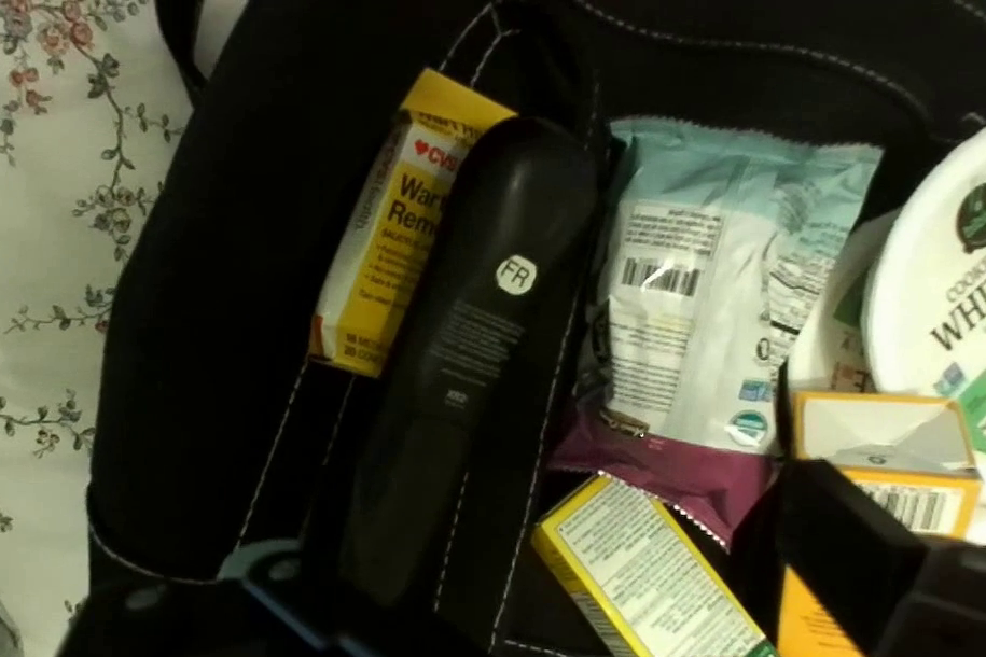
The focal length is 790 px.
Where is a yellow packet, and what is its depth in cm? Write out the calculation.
Position in the image: (444, 120)
Endpoints: (328, 361), (468, 88)
Apparent span = √((468 − 328)² + (361 − 88)²) = 307 px
Real span ≈ 11.2 cm
Depth = focal length × real span / apparent span = 790 × 11.2 / 307 = 28.8 cm
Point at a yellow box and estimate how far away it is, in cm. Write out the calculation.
Position in the image: (664, 612)
Endpoints: (599, 636), (702, 556)
Apparent span = √((702 − 599)² + (636 − 556)²) = 130 px
Real span ≈ 4.9 cm
Depth = focal length × real span / apparent span = 790 × 4.9 / 130 = 29.8 cm
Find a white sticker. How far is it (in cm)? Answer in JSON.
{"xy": [515, 276], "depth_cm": 25.8}
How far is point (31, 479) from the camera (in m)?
0.389
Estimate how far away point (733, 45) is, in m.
0.312
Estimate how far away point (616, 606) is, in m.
0.286
